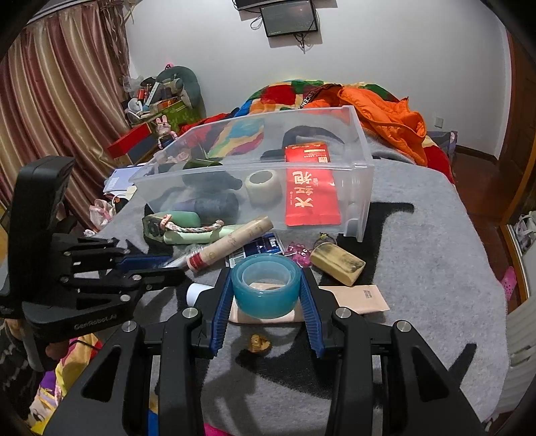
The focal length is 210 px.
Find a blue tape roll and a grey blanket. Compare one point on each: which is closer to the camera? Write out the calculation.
Blue tape roll: pixel (257, 268), depth ≈ 11.6 cm
Grey blanket: pixel (421, 249), depth ≈ 14.2 cm
Depths: 11.6 < 14.2
Closer: blue tape roll
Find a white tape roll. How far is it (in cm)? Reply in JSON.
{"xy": [263, 185], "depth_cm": 16.0}
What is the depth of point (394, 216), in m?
0.17
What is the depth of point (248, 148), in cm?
30.9
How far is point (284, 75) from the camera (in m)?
1.38
